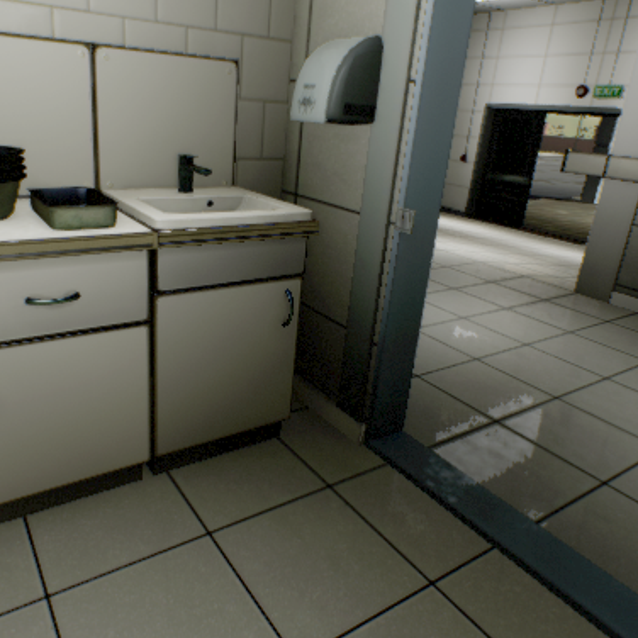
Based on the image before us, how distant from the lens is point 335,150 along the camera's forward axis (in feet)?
7.26

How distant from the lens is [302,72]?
1.98 metres

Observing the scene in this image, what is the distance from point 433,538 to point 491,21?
11140 millimetres

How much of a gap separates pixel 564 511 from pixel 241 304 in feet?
4.61

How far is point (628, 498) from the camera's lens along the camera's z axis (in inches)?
88.4

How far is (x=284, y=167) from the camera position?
8.24 ft

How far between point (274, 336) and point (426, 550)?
2.93 feet

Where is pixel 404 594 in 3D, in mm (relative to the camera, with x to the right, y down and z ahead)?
(243, 809, 1667)

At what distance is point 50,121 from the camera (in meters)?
1.84

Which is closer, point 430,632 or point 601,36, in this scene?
point 430,632

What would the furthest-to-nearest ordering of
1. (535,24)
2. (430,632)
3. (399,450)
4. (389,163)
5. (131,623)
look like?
1. (535,24)
2. (399,450)
3. (389,163)
4. (430,632)
5. (131,623)

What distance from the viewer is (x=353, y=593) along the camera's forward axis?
1.65m

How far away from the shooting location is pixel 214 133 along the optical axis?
7.33 ft

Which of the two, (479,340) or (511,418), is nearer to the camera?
(511,418)

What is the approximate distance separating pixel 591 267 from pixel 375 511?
142 inches

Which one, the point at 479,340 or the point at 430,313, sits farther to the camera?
the point at 430,313

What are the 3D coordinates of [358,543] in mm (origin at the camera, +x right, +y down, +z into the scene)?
(120, 732, 1830)

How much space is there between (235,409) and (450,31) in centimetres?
154

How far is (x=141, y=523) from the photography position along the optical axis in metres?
1.78

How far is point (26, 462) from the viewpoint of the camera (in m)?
1.64

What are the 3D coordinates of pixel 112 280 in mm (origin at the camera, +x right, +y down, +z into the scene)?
(-634, -118, 1602)

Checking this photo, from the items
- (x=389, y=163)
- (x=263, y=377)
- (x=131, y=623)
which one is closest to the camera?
(x=131, y=623)

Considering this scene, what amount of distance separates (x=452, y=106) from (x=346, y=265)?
0.72 metres
